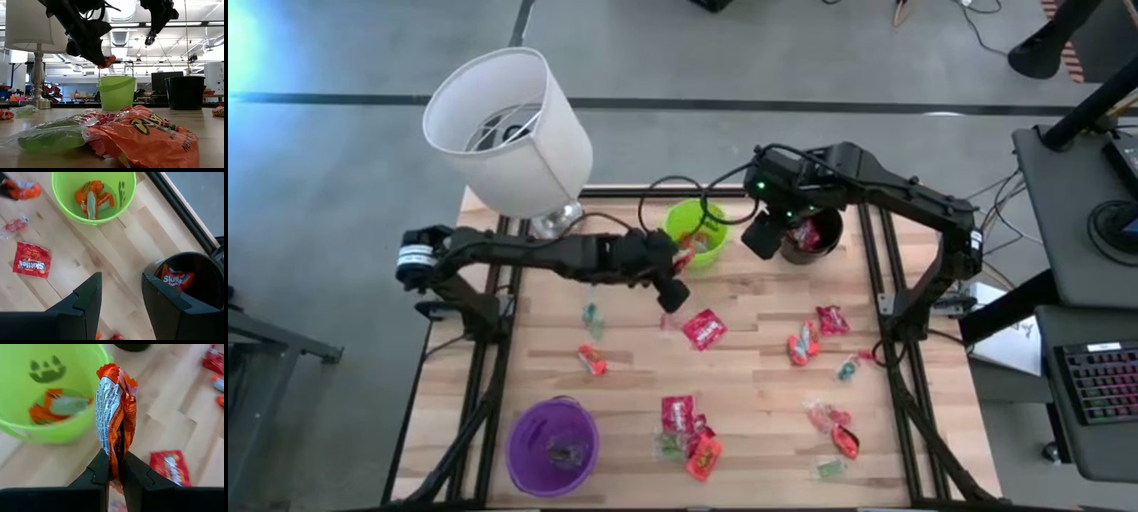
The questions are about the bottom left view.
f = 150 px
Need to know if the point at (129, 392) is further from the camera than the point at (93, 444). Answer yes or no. No.
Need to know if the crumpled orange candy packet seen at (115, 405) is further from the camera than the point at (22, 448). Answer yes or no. No.
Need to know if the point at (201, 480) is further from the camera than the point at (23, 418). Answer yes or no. Yes.
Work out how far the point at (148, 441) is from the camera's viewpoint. 26.7 centimeters.
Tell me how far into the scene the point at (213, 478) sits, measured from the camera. 25.9 centimeters.
